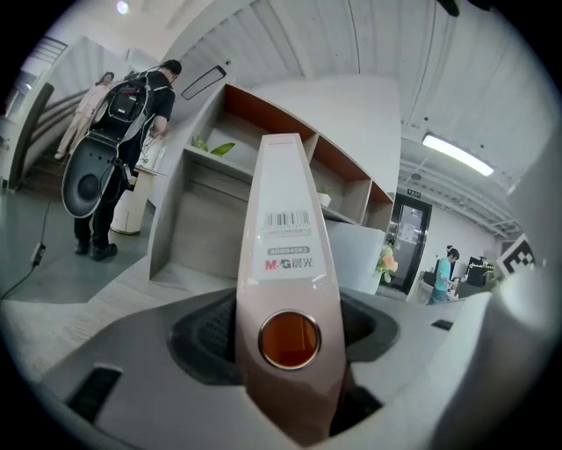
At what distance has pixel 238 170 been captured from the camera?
292mm

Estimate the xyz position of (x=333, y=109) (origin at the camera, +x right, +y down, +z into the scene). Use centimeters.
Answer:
(41.8, -97.1, 87.9)

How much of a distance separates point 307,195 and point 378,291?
3.76m

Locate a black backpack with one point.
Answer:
[115,124]

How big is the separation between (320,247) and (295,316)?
0.05 metres

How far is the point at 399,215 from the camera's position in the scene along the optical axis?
2.77m

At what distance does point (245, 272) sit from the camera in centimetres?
9.2

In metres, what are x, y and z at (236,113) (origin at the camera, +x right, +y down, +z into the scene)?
(-0.159, -0.370, 0.357)

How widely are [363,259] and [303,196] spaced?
0.35 meters

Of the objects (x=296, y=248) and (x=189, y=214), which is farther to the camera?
(x=189, y=214)

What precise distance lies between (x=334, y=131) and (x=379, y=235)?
0.94 metres

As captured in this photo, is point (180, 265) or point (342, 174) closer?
point (180, 265)

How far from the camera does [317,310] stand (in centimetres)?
7.5

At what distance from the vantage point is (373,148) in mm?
775

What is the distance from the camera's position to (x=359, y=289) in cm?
33.6

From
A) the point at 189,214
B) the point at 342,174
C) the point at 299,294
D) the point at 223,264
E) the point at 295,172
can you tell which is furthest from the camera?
the point at 342,174

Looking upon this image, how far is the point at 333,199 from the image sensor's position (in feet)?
1.91

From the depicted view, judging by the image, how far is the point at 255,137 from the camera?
0.42m
